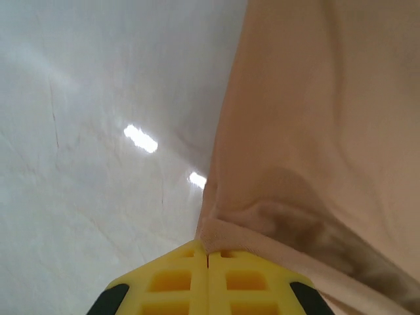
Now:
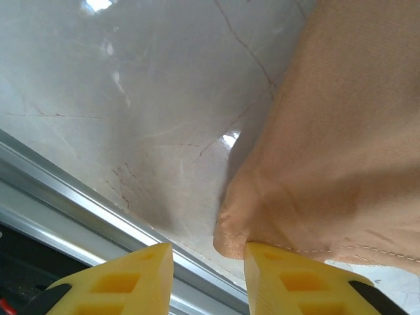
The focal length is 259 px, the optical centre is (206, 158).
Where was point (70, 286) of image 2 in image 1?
on the gripper
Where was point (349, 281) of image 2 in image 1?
on the gripper
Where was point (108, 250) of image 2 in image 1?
out of view
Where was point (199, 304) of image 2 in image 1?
out of view
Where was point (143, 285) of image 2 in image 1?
on the gripper
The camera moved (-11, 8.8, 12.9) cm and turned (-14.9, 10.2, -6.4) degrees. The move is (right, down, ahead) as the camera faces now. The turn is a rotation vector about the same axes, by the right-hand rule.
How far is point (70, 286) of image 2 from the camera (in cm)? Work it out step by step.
Same point in image 1: it moves with the camera, so can't triangulate
Depth by eye ≈ 6.2 cm
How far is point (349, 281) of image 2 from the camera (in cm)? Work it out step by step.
Same point in image 1: it moves with the camera, so can't triangulate
Depth by eye ≈ 6.3 cm
